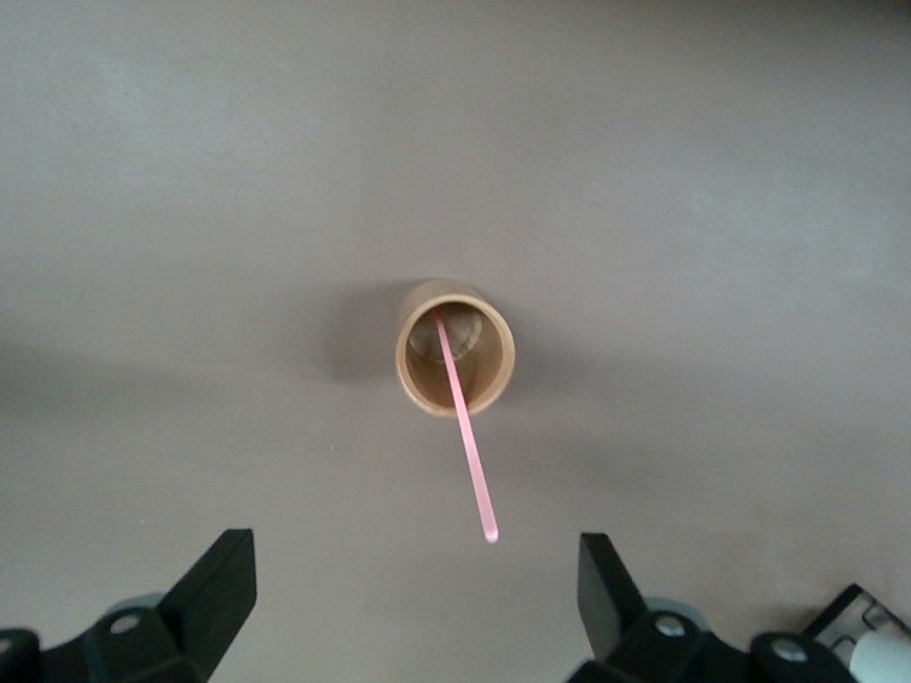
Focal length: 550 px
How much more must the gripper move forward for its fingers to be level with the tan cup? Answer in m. 0.32 metres
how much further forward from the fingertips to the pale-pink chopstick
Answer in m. 0.14 metres
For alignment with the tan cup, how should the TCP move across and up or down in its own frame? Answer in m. 0.03 metres to the right, 0.03 metres up
